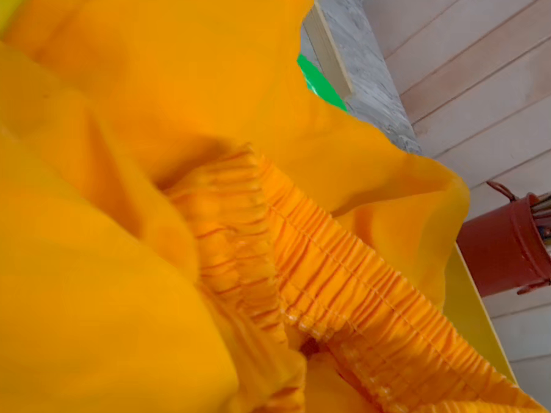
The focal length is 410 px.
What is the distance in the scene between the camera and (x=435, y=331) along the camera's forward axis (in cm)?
19.3

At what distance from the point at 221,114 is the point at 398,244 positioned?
143 mm

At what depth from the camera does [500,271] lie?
47.7cm

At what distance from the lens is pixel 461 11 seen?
2.121 ft

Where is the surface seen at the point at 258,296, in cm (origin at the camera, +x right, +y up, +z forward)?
(-0.6, -3.0, 14.1)

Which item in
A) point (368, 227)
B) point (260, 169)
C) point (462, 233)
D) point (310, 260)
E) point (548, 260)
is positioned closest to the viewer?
point (260, 169)

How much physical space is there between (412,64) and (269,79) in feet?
1.931

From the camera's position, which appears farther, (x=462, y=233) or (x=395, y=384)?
(x=462, y=233)

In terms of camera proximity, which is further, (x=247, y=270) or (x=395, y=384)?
(x=395, y=384)

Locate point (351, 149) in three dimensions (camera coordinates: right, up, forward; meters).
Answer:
(0.044, 0.031, 0.245)

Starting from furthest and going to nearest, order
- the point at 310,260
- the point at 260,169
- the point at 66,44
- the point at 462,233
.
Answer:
1. the point at 462,233
2. the point at 310,260
3. the point at 260,169
4. the point at 66,44

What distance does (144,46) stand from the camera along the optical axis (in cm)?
14.0

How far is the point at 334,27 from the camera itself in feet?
1.866

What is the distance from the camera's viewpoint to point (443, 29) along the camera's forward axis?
0.664 metres

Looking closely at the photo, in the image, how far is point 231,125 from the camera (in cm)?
16.8

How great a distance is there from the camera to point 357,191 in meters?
0.256

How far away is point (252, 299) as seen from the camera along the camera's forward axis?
14.1 centimetres

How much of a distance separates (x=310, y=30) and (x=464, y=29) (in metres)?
0.296

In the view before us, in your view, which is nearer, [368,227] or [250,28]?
[250,28]

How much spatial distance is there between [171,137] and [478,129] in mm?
604

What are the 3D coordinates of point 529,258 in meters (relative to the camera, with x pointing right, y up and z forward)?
(0.275, -0.054, 0.451)

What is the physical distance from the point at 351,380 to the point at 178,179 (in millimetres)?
130
